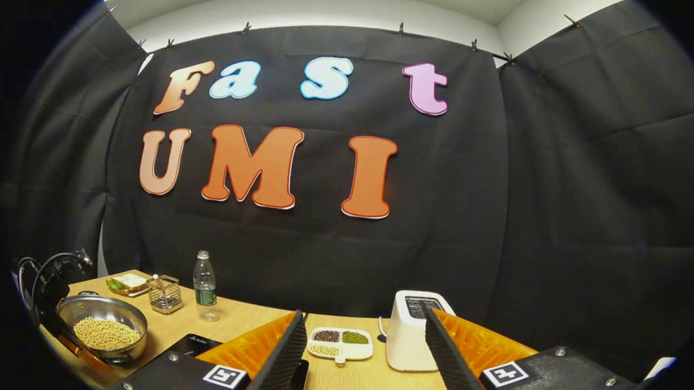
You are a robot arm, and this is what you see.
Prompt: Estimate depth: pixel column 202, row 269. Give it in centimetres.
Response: The camera is 55.4 cm from pixel column 202, row 269.

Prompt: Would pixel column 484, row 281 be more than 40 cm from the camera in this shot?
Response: Yes

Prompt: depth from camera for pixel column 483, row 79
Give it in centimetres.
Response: Maybe 83.4 cm.

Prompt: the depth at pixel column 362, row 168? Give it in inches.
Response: 30.2 in from the camera.

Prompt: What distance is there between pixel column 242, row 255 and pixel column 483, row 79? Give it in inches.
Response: ~47.5 in

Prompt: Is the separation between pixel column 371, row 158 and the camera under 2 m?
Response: Yes

